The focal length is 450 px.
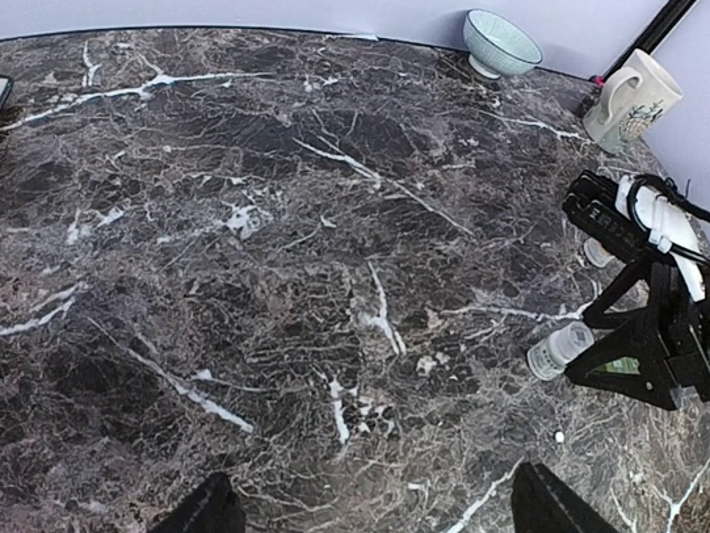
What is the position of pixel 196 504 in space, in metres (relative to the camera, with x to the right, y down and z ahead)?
(-0.032, 0.047, 0.077)

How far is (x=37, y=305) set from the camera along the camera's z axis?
8.83 inches

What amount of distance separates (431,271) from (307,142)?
0.146 m

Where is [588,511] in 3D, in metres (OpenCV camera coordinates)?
(0.042, 0.045, 0.066)

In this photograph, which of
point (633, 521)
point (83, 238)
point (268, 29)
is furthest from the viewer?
point (268, 29)

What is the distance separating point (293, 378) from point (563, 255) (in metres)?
0.289

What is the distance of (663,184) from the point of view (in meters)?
0.204

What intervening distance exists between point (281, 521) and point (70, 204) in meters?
0.240

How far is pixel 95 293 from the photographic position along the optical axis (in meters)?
0.243

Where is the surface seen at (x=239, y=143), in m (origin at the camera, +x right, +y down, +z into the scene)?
(-0.091, -0.096, 0.337)

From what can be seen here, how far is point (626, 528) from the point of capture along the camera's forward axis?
0.905 feet

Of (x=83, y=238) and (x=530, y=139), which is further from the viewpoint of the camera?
(x=530, y=139)

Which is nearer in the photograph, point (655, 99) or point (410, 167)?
point (410, 167)

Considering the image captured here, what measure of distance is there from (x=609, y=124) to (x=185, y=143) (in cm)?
53.0

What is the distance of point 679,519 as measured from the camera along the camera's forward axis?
0.967ft

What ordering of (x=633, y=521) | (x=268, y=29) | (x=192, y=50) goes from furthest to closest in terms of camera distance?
(x=268, y=29) → (x=192, y=50) → (x=633, y=521)

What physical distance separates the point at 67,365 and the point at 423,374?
0.222 m

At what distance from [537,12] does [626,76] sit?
190 mm

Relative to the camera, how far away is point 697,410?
0.371 meters

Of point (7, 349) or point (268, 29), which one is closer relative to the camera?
point (7, 349)

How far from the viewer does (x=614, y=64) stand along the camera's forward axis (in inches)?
28.29

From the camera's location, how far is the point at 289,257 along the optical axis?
30.3 cm

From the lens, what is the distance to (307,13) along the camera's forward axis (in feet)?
1.520
